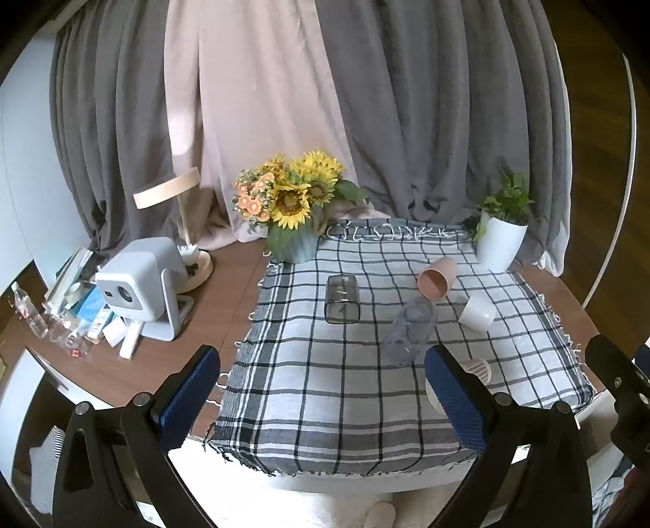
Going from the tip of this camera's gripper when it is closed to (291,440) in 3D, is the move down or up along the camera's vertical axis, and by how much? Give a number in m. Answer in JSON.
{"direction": "down", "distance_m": 0.198}

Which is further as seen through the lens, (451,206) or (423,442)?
(451,206)

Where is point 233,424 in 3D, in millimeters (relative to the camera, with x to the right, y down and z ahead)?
(-134, 226, 313)

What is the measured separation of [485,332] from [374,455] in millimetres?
322

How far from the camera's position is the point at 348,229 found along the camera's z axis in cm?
73.1

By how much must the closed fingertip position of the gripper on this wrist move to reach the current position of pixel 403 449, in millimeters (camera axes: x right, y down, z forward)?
(112, 205, 139)

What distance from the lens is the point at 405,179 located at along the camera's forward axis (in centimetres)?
62.9

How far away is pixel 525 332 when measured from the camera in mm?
395

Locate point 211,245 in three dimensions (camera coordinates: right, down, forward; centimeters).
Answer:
(-36.2, -9.7, 75.9)

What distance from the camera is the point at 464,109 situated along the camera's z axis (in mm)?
444

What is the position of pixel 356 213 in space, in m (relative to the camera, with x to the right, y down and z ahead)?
(0.104, -0.190, 0.747)

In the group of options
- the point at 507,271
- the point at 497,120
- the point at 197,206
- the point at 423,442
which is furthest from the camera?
the point at 197,206

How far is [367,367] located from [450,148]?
56.1 centimetres

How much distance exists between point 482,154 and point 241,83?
0.681 metres

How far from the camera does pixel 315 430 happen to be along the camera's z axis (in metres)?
0.308

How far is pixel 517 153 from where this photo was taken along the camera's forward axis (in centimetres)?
46.1

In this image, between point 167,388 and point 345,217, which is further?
point 345,217

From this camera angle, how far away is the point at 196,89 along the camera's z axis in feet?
1.566

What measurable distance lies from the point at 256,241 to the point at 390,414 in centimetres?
63.9

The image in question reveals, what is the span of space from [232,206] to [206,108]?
1.002 ft

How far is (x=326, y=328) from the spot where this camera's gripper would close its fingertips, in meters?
0.343

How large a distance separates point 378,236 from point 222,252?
48.1cm

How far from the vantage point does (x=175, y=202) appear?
74.7 cm

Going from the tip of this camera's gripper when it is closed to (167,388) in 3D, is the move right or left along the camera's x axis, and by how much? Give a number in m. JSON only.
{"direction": "left", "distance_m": 0.055}

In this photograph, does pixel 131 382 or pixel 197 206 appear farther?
pixel 197 206

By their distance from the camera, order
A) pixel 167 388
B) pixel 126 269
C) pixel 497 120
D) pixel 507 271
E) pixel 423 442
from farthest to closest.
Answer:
pixel 507 271
pixel 497 120
pixel 126 269
pixel 423 442
pixel 167 388

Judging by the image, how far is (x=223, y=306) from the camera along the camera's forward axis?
0.537 meters
